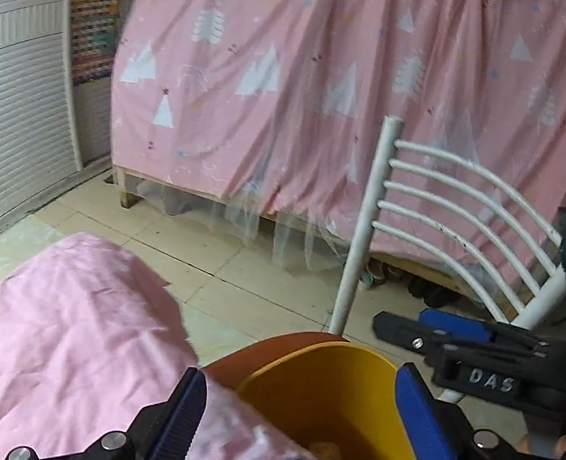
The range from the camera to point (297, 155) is 127 centimeters.
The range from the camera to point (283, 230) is 135 centimeters.
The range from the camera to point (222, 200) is 144 centimeters.
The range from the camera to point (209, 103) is 133 centimeters.
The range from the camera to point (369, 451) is 41 centimeters.
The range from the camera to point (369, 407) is 40 centimeters.
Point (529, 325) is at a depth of 37 centimeters.
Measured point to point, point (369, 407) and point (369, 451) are 8 centimeters apart.
